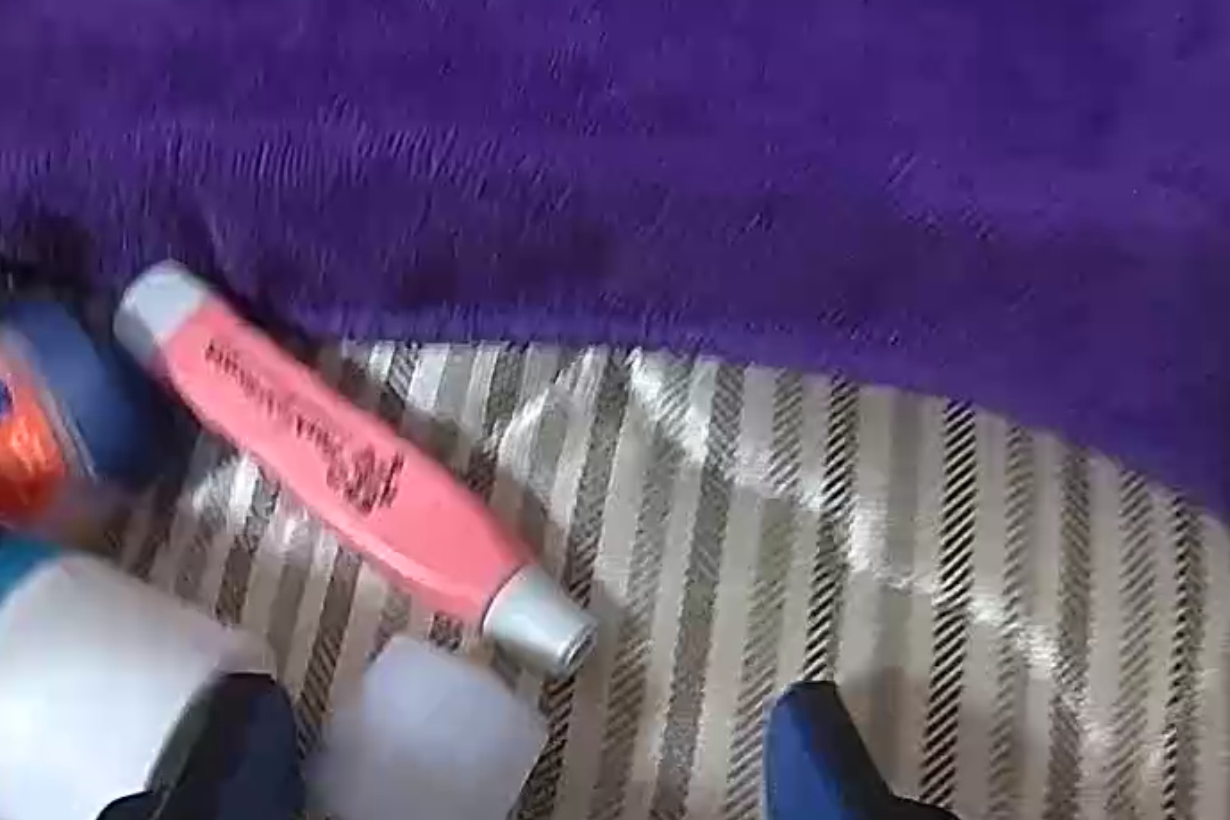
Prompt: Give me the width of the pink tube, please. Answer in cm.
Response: 1.5 centimeters.

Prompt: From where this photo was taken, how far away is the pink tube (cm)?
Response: 14.1 centimeters.

